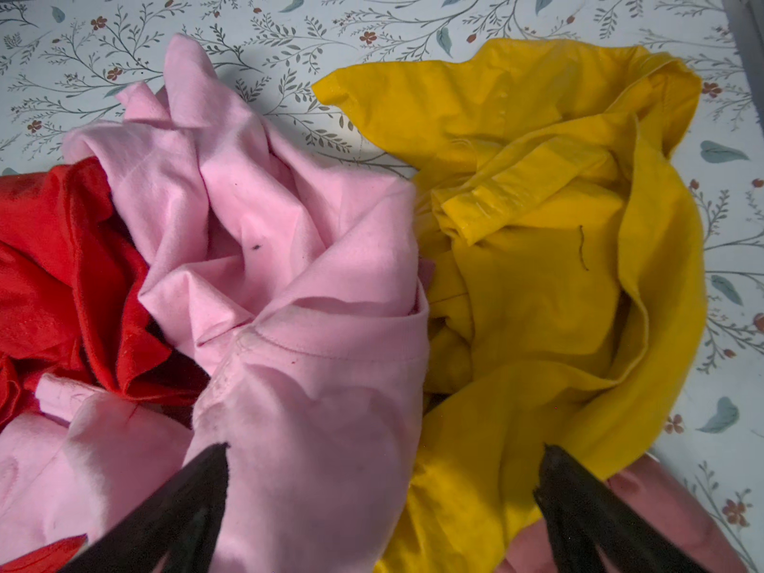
For a student exercise: find the displacement, in the gripper frame, from the fingertips to the yellow garment @ x=539, y=132. (in m) 0.098 to the right / 0.074 up / 0.153 forward
How far does the hand have to reach forward to get level with the cloth @ x=43, y=263, in m? Just the number. 0.130
what in-plane offset gets the end effector aligned with the pink garment @ x=644, y=486 in the wrist cam view
(in m) 0.125 to the right / 0.063 down
Along the approach axis, how far is the pink garment @ x=644, y=486 ahead of the jaws, in m? Just the number. 0.032
Lateral offset direction of the cloth @ x=43, y=263 relative to the TCP: left or right? left
